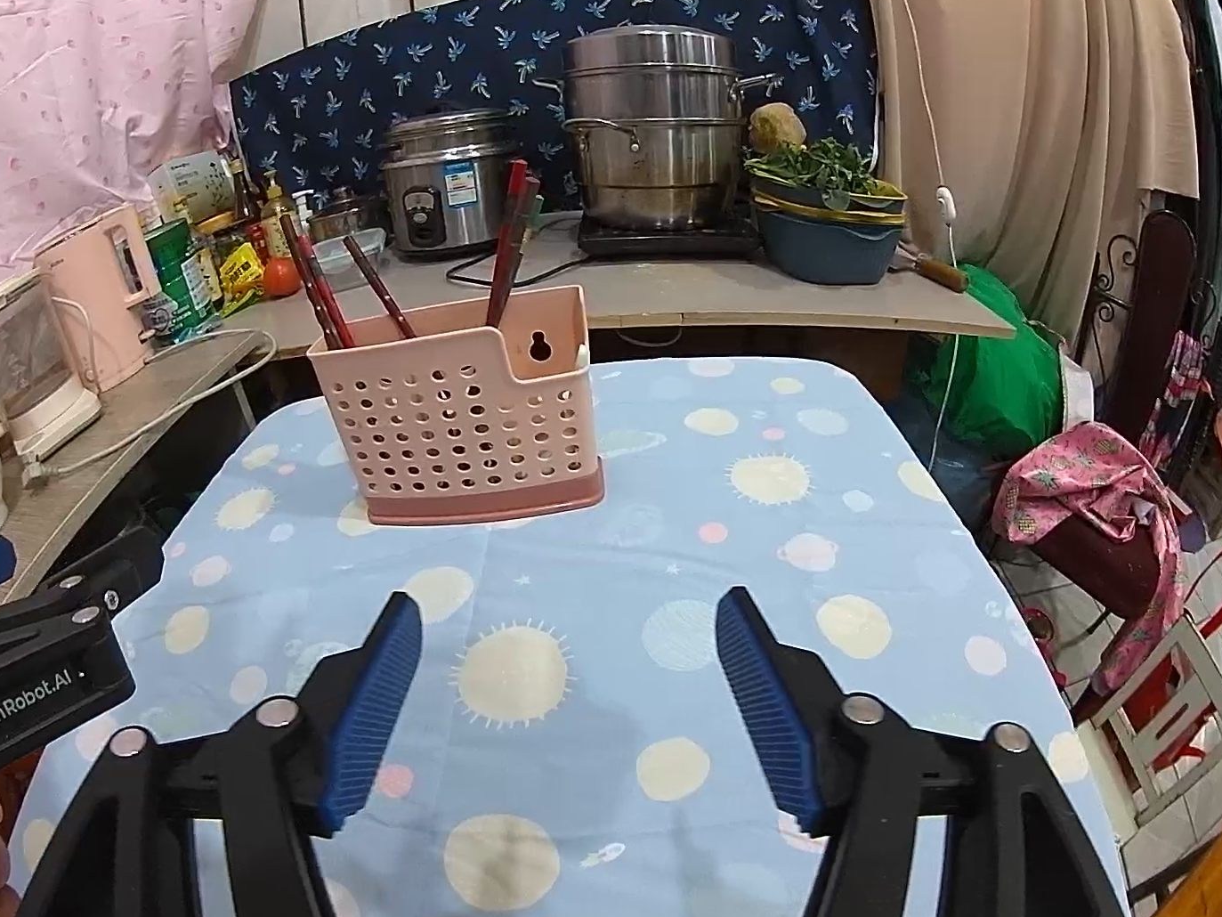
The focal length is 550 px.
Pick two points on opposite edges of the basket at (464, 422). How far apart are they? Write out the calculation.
Real size ≈ 16.1 cm
Edges: (442, 304), (474, 522)
Size in pixels = √((474 - 442)² + (522 - 304)²) = 220 px
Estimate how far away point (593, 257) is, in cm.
82.3
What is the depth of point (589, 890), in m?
0.189
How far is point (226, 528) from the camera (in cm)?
42.7
